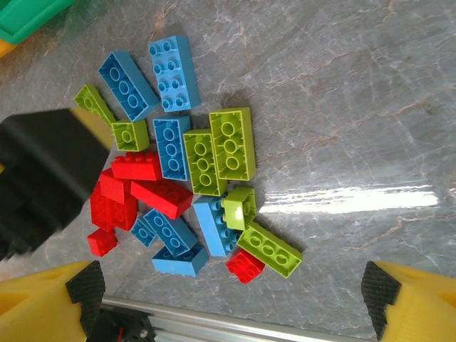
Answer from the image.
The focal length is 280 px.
Query: To line up with the blue lego located at (187, 263), should the gripper slide right or left?
Result: Left
Query: Straight-line check: does the blue brick located at (169, 53) lie more than 100 millimetres from the fingertips?
Result: Yes
Query: Is the chunky red block located at (165, 196) offset to the right relative to the end effector?
Result: No
Query: Image-space vertical direction of the blue lego located at (187, 263) relative to the chunky red block located at (165, 196): up or down?
Result: Down
